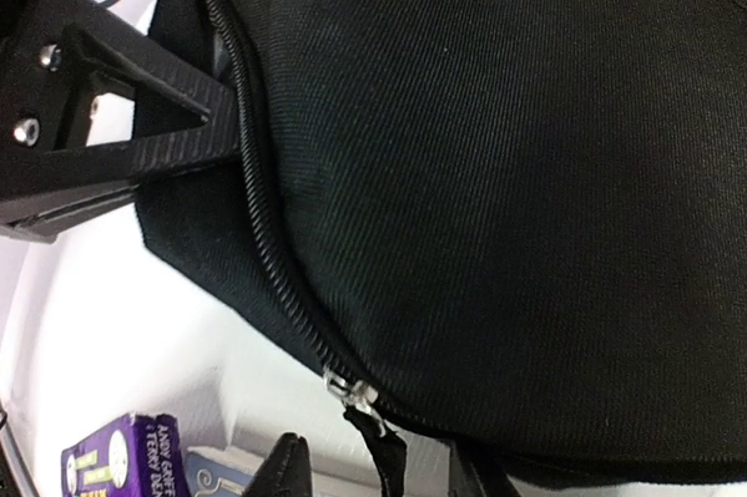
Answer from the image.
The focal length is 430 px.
If a robot sorting these two by position mixed up its rule and ordered them left-to-right instead of right-to-left, which comes first, the blue book located at (220,476) or the silver zipper slider located at (358,395)?
(a) the blue book
(b) the silver zipper slider
a
If the silver zipper slider located at (358,395) and the blue book located at (220,476) were packed in a box in reverse order from how the photo shows them, which side would the silver zipper slider located at (358,395) be on, right or left?
(a) right
(b) left
b
Tearing strips off a print of this image starting at its top, which of the blue book located at (220,476) or the silver zipper slider located at (358,395) is torn away first?
(a) the silver zipper slider
(b) the blue book
a
